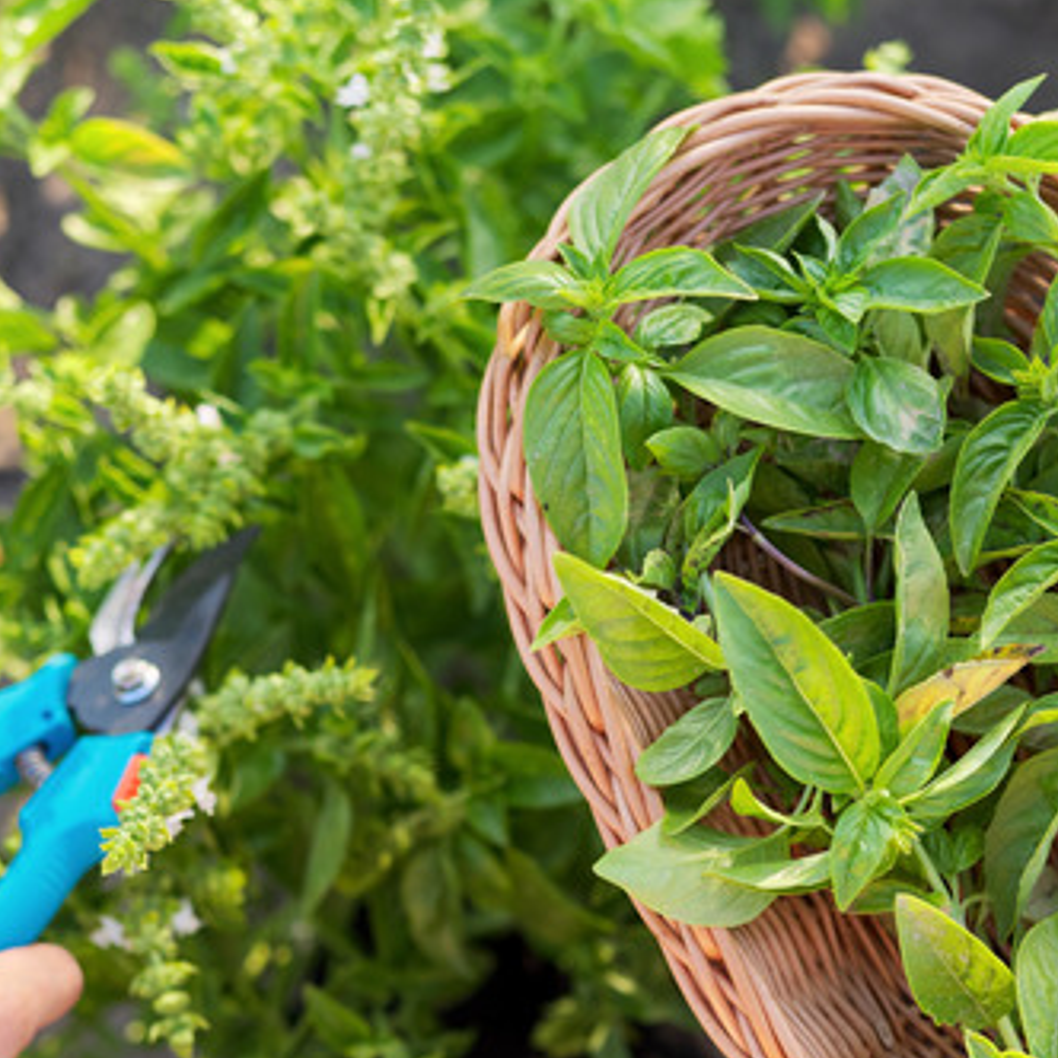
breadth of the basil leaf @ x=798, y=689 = 1.0 in.
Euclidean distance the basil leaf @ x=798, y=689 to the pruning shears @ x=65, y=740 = 8.8 in.
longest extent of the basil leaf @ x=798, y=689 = 2.4 in.
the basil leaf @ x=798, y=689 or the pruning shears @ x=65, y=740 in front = The basil leaf.
